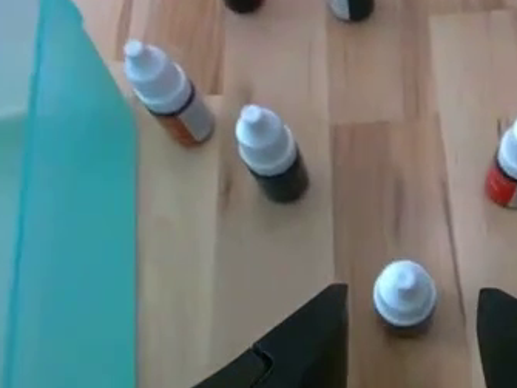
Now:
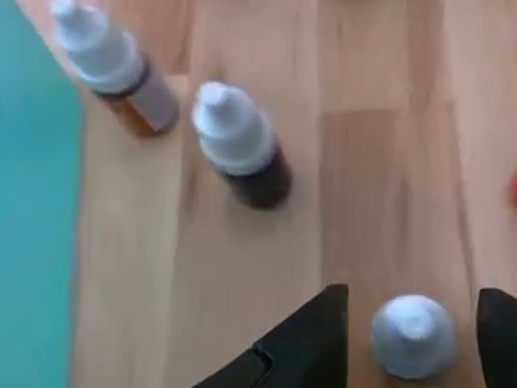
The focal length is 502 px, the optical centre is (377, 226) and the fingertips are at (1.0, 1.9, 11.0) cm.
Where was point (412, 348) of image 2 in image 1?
[405, 303]
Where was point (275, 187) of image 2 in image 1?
[296, 185]
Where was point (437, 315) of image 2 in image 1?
[423, 278]
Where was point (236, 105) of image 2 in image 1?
[269, 122]
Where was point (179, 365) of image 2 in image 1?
[221, 339]
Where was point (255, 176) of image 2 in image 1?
[280, 176]
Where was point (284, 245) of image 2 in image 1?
[304, 231]
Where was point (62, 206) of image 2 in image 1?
[126, 204]
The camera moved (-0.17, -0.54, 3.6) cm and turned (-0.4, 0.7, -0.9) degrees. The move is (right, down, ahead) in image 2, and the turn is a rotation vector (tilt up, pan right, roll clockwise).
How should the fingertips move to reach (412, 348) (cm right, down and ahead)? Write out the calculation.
In image 1: (405, 303)
Lens distortion: small
With the camera's turn undone = (405, 303) rotated by (0.4, -0.7, 0.9) degrees = (398, 300)
Parallax in y = 300 - 348 = -48 px
Pixels from centre = 300 - 226 = 74 px
Depth = (focal length * move down - pixels from centre * move ahead) / parallax = (502 * (-0.54) - 74 * 3.6) / (-48) = (-271.08 - 266.4) / (-48) = -537.48 / (-48) = 11.2 cm
Right of the camera = (x - centre x) * depth / focal length = (412 - 377) * 11.2 / 502 = 0.8 cm
Down from the camera = (y - centre y) * depth / focal length = (348 - 226) * 11.2 / 502 = 2.7 cm
Offset = (right, down, depth) - fingertips = (0.8, 2.7, 11.2) - (1.0, 1.9, 11.0) = (-0.2, 0.8, 0.2) cm
Is that point where the fingertips would close? yes
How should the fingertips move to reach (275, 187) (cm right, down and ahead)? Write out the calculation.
In image 1: (296, 185)
Lens distortion: small
With the camera's turn undone = (296, 185) rotated by (0.4, -0.7, 0.9) degrees = (290, 180)
Parallax in x = 290 - 275 = 15 px
Pixels from centre = 290 - 377 = -87 px
Depth = (focal length * move right - pixels from centre * move ahead) / parallax = (502 * (-0.17) - (-87) * 3.6) / 15 = (-85.34 - (-313.2)) / 15 = 227.86 / 15 = 15.2 cm
Right of the camera = (x - centre x) * depth / focal length = (275 - 377) * 15.2 / 502 = -3.1 cm
Down from the camera = (y - centre y) * depth / focal length = (187 - 226) * 15.2 / 502 = -1.2 cm
Offset = (right, down, depth) - fingertips = (-3.1, -1.2, 15.2) - (1.0, 1.9, 11.0) = (-4.1, -3.1, 4.2) cm
Is that point where the fingertips would close? no
